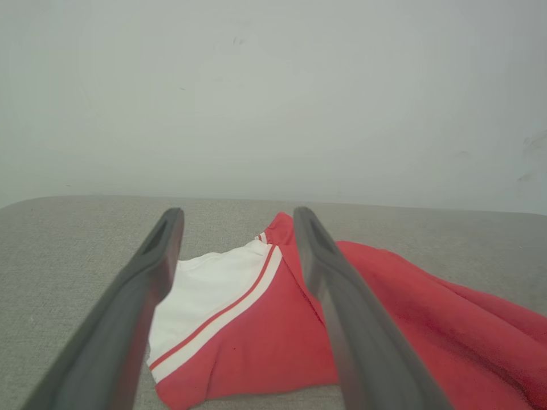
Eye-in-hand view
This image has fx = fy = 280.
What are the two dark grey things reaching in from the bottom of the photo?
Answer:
They are the fingers of a gripper.
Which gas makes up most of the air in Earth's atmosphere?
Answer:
Nitrogen makes up most of the air in Earth's atmosphere.
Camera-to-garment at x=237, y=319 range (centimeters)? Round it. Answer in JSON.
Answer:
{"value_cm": 23}
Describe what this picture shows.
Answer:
A red and white piece of fabric lies on a grey surface in front of a pale wall, with two dark gripper fingers reaching in from the bottom.
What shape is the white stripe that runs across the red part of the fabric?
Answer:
It is a long, narrow band.
